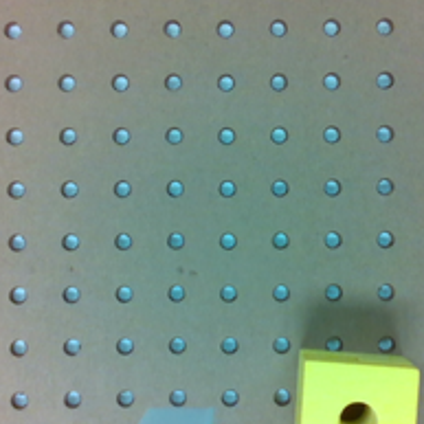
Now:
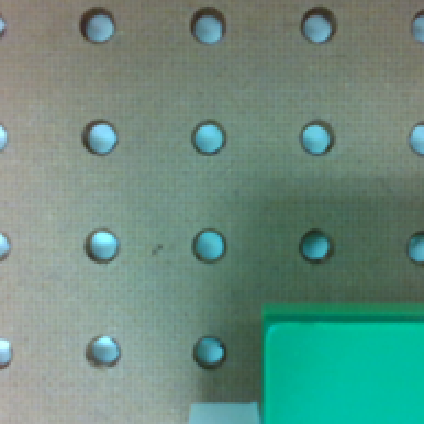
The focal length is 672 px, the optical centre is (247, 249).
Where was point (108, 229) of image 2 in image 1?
out of view
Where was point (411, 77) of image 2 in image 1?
out of view
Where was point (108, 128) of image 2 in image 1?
out of view
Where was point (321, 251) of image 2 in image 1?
out of view
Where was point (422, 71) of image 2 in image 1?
out of view
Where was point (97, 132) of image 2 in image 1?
out of view
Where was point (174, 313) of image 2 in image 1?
out of view
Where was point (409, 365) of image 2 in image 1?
out of view
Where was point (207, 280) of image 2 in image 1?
out of view
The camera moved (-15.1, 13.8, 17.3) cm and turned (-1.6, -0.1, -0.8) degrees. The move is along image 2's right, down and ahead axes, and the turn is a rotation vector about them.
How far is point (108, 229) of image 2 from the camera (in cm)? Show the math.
Match in image 1: out of view, so can't triangulate
Depth by eye ~ 15.8 cm
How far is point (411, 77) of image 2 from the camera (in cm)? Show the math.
Match in image 1: out of view, so can't triangulate
Depth by eye ~ 15.6 cm
